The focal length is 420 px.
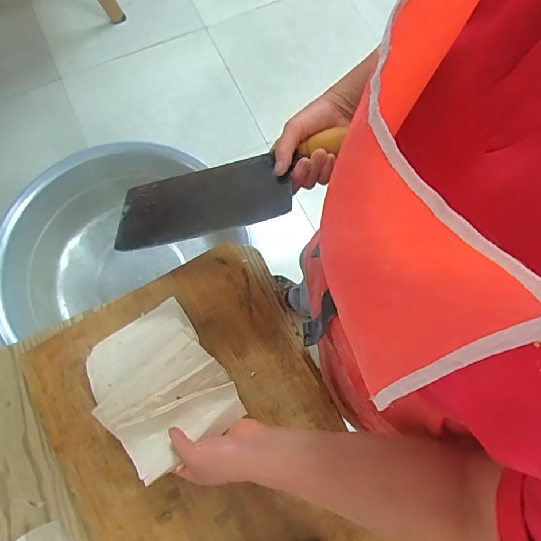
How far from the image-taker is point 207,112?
1557 mm

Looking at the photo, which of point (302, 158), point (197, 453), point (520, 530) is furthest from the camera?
point (302, 158)

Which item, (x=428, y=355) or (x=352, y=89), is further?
(x=352, y=89)

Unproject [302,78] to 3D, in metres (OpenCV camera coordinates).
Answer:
(0.125, -0.752, 1.649)

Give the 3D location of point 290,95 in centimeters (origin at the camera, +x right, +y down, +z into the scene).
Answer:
(7.7, -67.6, 163.0)

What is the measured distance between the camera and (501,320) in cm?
16.6

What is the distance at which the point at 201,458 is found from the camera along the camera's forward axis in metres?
0.423

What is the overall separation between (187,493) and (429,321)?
1.418ft

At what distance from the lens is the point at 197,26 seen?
64.35 inches

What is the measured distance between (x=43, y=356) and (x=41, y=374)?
0.073 feet

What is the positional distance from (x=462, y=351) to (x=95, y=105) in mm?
1713

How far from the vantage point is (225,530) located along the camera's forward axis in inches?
19.51

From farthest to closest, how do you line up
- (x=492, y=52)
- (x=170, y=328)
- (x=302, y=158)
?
(x=170, y=328), (x=302, y=158), (x=492, y=52)

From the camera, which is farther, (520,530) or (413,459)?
(413,459)

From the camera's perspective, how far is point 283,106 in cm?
163.5

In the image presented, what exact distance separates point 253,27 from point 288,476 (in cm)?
169.0

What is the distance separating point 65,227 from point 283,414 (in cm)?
67.1

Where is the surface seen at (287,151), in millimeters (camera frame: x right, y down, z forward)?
(19, -132, 467)

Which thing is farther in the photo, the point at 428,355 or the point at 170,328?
the point at 170,328

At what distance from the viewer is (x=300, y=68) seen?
1.645m

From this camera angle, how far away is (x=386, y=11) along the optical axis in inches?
68.16

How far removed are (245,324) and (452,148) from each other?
15.74 inches

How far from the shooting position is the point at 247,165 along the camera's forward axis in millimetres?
508
